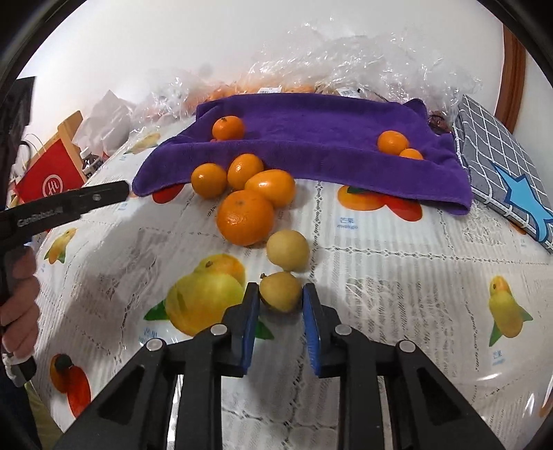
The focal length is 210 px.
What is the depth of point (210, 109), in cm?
28.5
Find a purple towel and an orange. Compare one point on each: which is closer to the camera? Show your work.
Purple towel: pixel (314, 136), depth: about 25.7 cm
Orange: pixel (244, 214), depth: about 13.9 cm
Compare the depths: 13.9 < 25.7
Closer: orange
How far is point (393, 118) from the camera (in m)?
0.28
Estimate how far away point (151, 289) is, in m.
0.13
